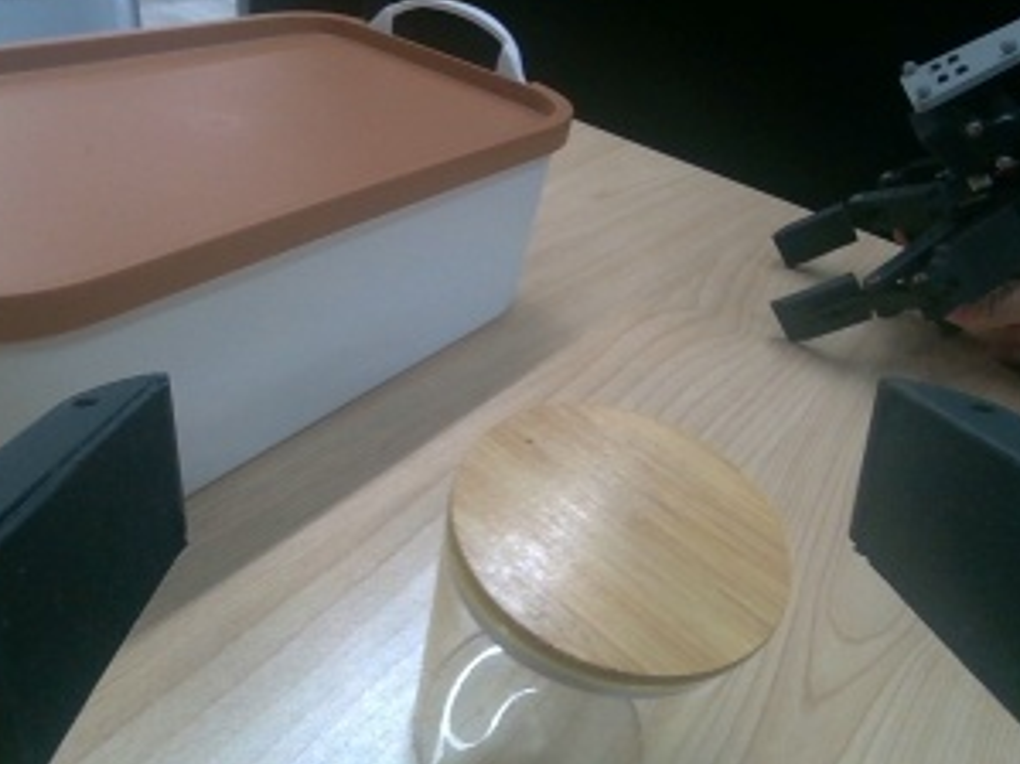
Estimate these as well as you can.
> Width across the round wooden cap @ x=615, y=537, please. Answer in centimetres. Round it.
6
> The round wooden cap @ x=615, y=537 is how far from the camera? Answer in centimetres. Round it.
14
